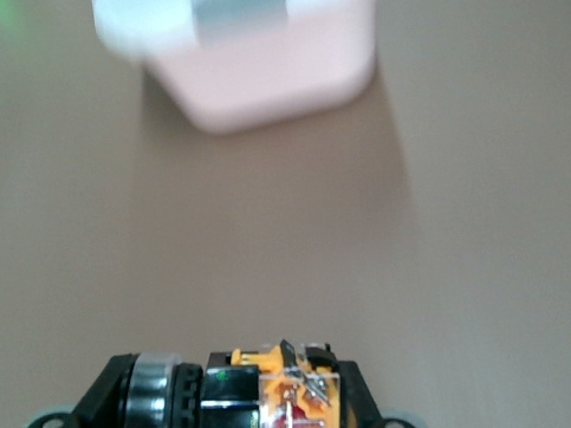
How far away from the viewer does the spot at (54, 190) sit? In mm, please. Roughly 468mm.
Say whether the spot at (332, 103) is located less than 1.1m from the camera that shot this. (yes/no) Yes
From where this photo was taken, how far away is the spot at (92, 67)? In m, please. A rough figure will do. It's roughly 0.54m from the lens.
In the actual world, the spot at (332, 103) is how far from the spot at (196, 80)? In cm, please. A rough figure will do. Close to 13cm.
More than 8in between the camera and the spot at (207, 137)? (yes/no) Yes
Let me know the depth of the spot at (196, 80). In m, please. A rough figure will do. 0.41m.
